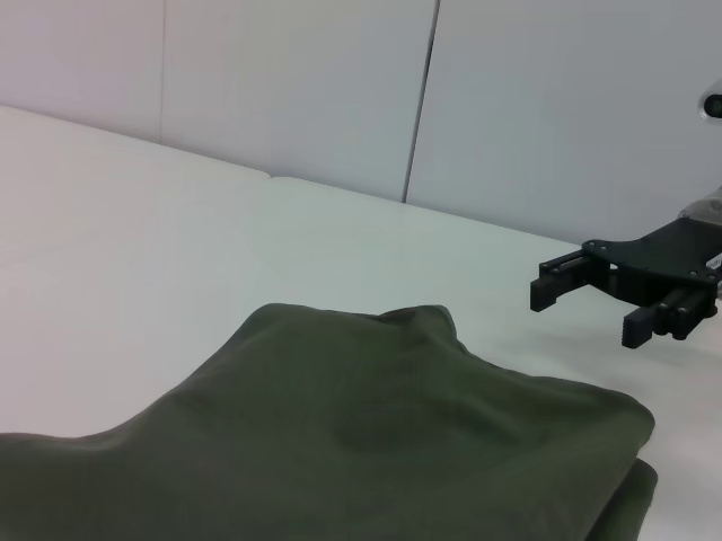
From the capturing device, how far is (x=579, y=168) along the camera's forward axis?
0.780m

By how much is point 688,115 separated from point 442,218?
281 mm

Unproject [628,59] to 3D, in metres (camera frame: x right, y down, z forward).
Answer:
(0.288, -0.226, 0.727)

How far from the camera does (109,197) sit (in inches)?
28.53

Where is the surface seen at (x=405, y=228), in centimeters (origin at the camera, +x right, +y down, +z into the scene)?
(5.9, -5.2, 77.0)

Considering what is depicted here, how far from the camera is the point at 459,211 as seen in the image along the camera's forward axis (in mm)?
848

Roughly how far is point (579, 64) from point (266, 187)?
386mm

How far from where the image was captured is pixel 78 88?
3.280 feet

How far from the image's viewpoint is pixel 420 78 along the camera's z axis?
81.4 centimetres

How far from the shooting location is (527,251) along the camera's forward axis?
751 mm

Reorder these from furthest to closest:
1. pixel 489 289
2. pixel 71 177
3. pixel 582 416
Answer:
pixel 71 177, pixel 489 289, pixel 582 416

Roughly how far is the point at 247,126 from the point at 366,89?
17.8 centimetres

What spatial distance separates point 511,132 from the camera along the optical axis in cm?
79.4

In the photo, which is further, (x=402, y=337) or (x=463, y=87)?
(x=463, y=87)

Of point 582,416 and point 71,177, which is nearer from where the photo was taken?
point 582,416

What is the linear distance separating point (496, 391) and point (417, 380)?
42 mm

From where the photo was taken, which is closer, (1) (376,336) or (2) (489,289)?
(1) (376,336)

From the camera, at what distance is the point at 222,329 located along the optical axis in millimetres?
481

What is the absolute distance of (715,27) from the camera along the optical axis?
68.9 centimetres

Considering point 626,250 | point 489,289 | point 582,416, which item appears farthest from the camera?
point 489,289

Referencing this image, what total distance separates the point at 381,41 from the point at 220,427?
60.5cm

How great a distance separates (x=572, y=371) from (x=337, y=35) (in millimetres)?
523

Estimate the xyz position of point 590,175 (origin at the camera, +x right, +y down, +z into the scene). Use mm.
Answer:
(266, -112, 778)
